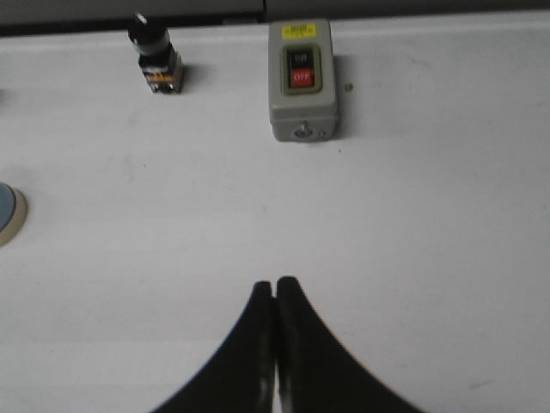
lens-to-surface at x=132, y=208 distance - 38 centimeters
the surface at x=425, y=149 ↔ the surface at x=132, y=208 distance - 27 centimeters
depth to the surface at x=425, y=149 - 39 centimeters
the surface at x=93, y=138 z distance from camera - 42 centimeters
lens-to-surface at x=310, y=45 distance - 38 centimeters
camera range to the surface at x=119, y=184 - 39 centimeters
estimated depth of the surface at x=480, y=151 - 38 centimeters
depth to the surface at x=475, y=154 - 38 centimeters
